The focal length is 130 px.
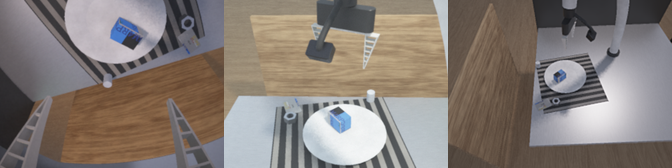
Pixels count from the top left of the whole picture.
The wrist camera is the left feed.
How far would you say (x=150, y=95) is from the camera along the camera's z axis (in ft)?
2.456

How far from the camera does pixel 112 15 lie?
31.1 cm

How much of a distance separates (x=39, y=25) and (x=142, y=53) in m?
0.320

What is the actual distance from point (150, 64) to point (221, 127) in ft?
1.470

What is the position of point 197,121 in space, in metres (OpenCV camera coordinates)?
(0.390, 0.184, 0.527)

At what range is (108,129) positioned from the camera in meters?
0.709

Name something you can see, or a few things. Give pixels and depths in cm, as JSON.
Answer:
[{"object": "cylinder", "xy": [107, 80], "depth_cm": 43.3}, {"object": "box", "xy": [126, 33], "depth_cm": 29.6}, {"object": "nut", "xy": [189, 23], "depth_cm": 30.4}, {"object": "card", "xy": [189, 41], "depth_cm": 35.3}, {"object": "plate", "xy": [105, 8], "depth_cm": 29.8}]

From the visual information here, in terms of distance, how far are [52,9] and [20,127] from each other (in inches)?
19.98

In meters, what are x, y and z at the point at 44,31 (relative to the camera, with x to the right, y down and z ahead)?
(-0.205, -0.152, 0.347)

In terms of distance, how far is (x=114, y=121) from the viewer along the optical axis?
730 mm

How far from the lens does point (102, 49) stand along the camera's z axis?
381 millimetres

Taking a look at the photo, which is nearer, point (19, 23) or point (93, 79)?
point (19, 23)

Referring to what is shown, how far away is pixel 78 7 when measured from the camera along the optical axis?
0.951 feet

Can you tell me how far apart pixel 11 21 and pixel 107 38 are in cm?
32.6

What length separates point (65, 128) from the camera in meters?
2.186

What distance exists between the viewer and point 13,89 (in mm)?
510

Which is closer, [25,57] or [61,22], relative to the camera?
[61,22]
